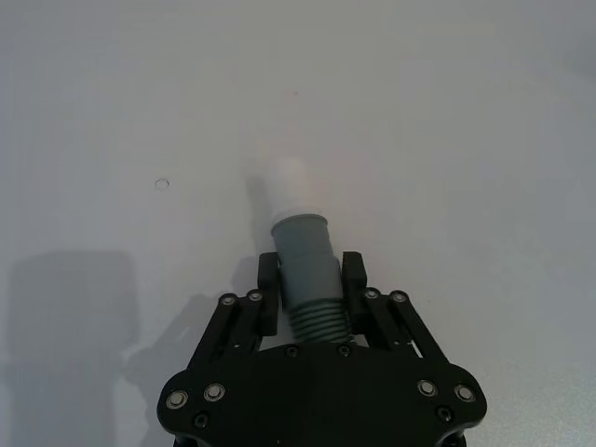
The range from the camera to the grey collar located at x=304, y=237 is 16.7 centimeters.
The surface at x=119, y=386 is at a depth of 15.9 centimeters.
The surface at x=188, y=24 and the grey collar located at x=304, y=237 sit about 14.0 centimeters from each other.
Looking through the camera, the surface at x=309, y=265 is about 16.3 centimeters away.
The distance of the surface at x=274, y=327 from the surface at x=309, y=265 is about 3.1 centimeters.
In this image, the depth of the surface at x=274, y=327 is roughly 15.7 centimeters.
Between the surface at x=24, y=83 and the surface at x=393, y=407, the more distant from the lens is the surface at x=24, y=83.
